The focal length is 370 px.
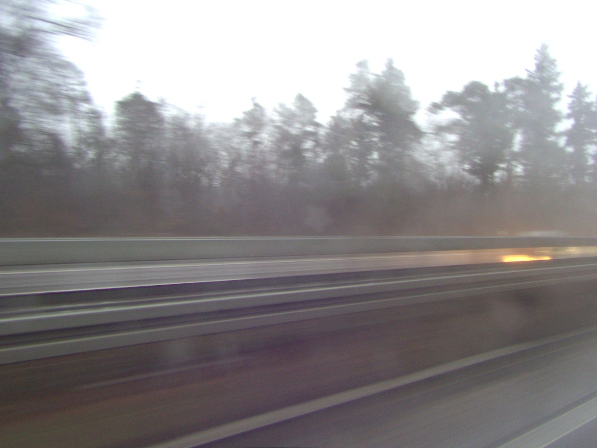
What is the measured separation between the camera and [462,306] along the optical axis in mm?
6116

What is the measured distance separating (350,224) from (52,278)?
3478cm

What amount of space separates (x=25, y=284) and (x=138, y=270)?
85 centimetres

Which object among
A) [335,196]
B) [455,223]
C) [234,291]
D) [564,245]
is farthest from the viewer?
[455,223]

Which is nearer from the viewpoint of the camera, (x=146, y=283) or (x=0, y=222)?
(x=0, y=222)

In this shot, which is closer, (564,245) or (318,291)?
(318,291)

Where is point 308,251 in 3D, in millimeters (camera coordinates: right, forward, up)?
(103, 4141, -295)

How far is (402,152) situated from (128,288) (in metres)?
47.8

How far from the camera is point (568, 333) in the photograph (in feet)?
16.9

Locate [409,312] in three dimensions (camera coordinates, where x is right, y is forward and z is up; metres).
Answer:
(1.58, 5.35, -1.22)

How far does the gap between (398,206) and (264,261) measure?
4669 centimetres

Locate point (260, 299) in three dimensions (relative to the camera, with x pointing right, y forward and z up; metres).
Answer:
(-0.38, 3.61, -0.72)

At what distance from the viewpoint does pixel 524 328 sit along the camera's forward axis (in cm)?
480

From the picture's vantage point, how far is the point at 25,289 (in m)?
2.97

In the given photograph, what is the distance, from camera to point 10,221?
2.66m

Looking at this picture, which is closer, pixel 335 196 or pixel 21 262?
pixel 21 262

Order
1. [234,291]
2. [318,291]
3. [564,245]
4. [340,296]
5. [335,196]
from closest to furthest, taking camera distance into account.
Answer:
1. [234,291]
2. [318,291]
3. [340,296]
4. [564,245]
5. [335,196]

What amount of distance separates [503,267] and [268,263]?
4.38m

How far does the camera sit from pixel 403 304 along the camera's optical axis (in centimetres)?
550

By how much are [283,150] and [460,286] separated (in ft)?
92.2

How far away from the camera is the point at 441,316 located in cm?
542

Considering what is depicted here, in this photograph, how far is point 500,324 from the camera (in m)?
4.95

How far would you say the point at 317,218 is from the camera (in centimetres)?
3374
